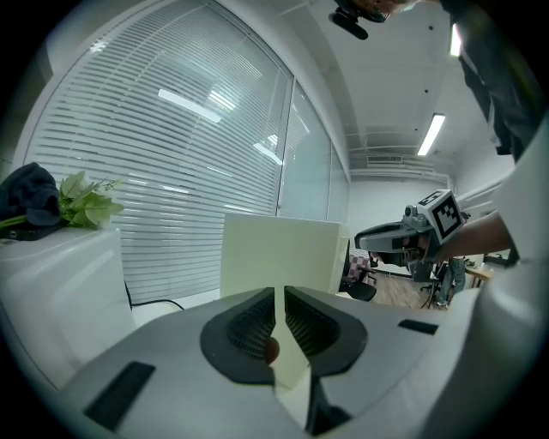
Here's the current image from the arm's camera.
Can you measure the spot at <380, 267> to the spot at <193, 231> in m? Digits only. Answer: 4.11
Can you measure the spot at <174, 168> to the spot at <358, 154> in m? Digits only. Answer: 4.07
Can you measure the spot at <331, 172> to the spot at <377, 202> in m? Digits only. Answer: 2.29
